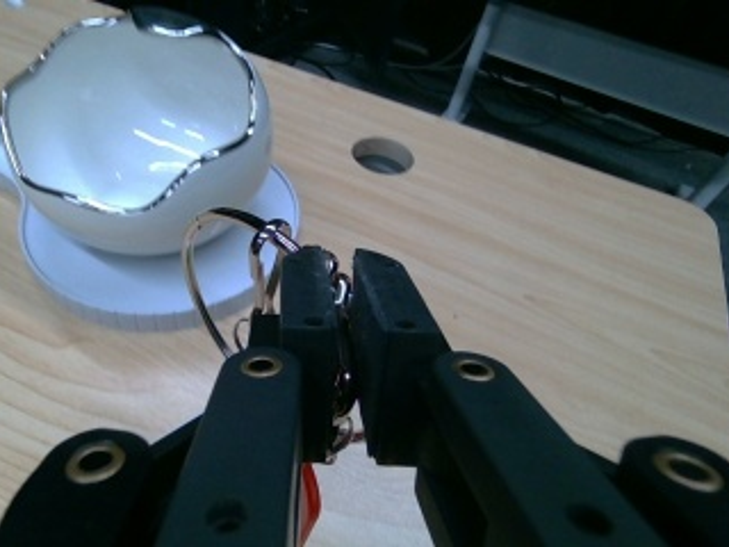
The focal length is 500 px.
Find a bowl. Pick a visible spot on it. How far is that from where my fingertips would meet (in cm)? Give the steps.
Where the fingertips would meet: at (336, 302), depth ≈ 11.2 cm
Bowl: at (135, 124), depth ≈ 30.3 cm
Ahead = object depth − fingertip depth = 30.3 − 11.2 = 19.1 cm
Right of the fingertips ≈ -10.8 cm
Down from the fingertips ≈ -9.8 cm
Straight-line distance = √(ahead² + right² + down²) = √(19.1² + (-10.8)² + (-9.8)²) = 24.0 cm
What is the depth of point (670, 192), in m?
1.525
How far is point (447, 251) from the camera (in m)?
0.326
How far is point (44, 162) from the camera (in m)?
0.260
